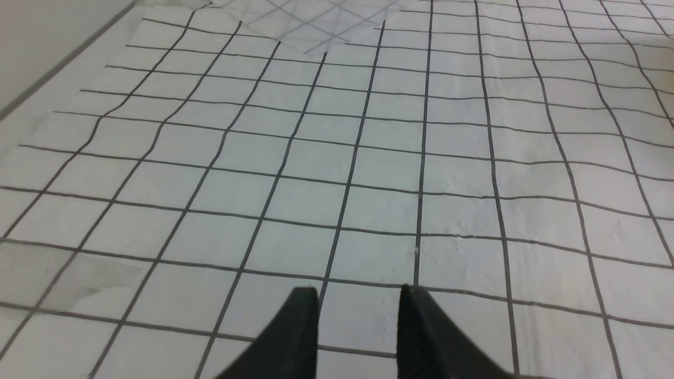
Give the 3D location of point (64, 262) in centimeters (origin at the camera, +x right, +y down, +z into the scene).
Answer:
(-15.1, 3.7, 26.1)

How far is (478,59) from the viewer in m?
0.438

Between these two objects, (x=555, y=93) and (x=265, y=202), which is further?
(x=555, y=93)

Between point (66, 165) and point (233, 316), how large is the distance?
6.81 inches

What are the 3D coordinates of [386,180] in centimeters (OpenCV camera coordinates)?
(3.0, -1.0, 31.5)

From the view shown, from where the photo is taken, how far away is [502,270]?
26.4 centimetres

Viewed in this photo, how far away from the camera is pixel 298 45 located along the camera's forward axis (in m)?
0.452

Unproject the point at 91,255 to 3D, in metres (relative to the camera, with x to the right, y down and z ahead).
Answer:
(-0.138, 0.033, 0.265)

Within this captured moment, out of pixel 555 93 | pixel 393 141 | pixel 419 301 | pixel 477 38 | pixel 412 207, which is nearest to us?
pixel 419 301

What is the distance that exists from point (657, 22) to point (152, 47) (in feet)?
1.701

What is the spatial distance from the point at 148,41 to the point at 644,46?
0.476 m

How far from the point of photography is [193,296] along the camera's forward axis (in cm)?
24.7

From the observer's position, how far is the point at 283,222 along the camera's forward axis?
286 mm

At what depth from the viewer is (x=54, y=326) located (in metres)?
0.234

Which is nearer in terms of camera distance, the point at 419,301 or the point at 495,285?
the point at 419,301

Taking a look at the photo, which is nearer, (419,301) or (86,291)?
(419,301)

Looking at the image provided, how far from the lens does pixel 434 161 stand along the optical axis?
12.98 inches

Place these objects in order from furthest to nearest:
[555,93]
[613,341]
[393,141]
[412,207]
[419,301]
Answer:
[555,93], [393,141], [412,207], [613,341], [419,301]

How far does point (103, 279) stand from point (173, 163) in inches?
3.80

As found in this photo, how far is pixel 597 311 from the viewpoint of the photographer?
246 millimetres

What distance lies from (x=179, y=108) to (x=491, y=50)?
28.8cm

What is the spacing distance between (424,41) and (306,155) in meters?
0.207

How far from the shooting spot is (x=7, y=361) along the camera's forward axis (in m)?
0.220
